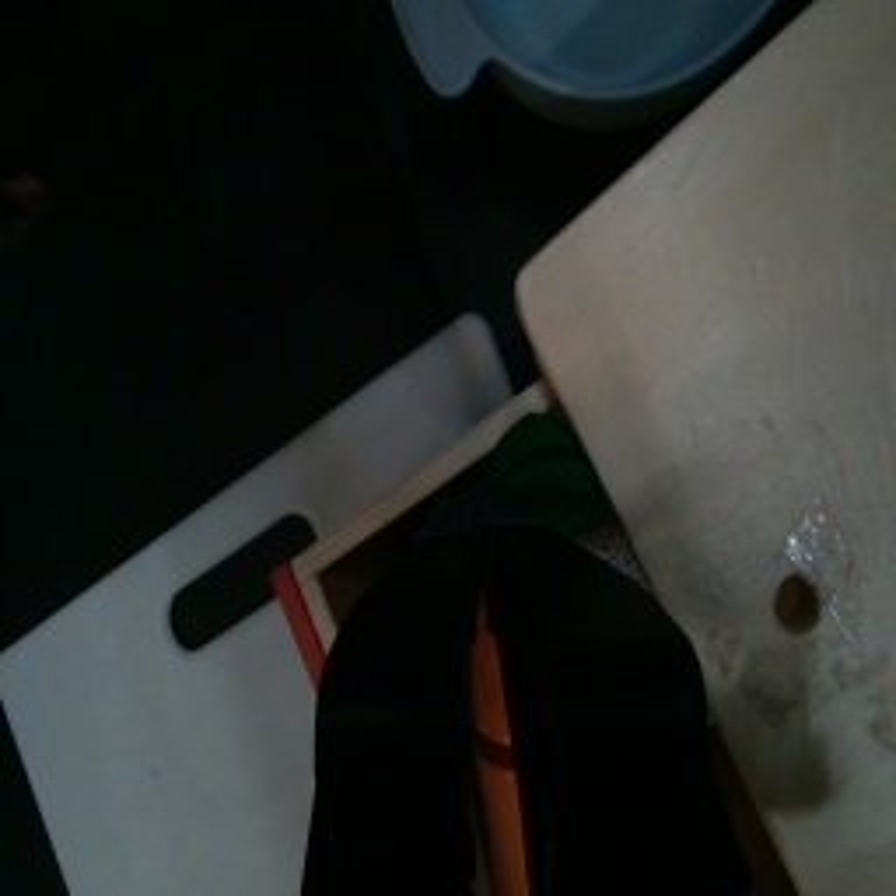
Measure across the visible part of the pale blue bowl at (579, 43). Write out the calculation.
Real size ≈ 9.6 cm
Opposite edges: (418, 64), (722, 64)
Apparent size = 722 - 418 = 304 px
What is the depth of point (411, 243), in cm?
23.1
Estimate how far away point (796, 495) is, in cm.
11.0
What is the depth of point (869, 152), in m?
0.106
